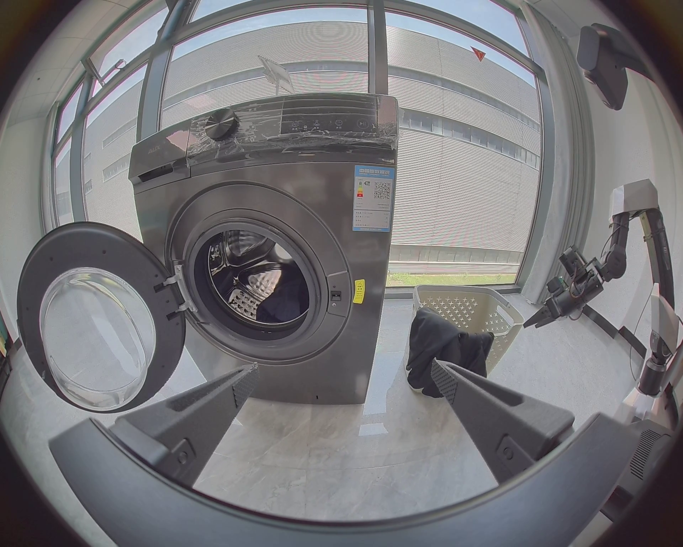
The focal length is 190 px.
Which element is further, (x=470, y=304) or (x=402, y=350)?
(x=402, y=350)

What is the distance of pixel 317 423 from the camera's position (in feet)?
1.653

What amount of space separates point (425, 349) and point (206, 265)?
2.019ft

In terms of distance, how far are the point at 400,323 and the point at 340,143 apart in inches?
37.40

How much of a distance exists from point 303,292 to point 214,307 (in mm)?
266

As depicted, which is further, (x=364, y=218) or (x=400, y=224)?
(x=400, y=224)

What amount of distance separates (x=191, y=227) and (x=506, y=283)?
6.652ft

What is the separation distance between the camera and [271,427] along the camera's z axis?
47.4 cm

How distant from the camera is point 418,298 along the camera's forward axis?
0.588 metres

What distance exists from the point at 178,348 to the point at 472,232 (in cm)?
160.7

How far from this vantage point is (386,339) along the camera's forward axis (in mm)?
878

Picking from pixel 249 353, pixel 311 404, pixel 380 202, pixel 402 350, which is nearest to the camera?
pixel 380 202

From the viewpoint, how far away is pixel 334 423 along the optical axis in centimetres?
50.7

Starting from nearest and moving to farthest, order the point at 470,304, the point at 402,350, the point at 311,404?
the point at 311,404 → the point at 470,304 → the point at 402,350

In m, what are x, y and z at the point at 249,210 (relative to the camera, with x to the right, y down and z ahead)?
(-0.169, -0.115, 0.307)

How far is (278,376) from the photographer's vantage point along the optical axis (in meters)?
0.486

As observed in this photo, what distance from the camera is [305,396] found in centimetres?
53.1

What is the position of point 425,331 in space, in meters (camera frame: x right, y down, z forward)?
(0.227, 0.156, 0.461)

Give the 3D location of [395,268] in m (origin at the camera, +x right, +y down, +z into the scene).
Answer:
(0.362, -0.032, 1.206)

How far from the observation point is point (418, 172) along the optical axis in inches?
37.91

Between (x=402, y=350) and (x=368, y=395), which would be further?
(x=402, y=350)

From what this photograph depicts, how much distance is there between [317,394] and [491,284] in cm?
156.4

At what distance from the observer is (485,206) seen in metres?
1.039
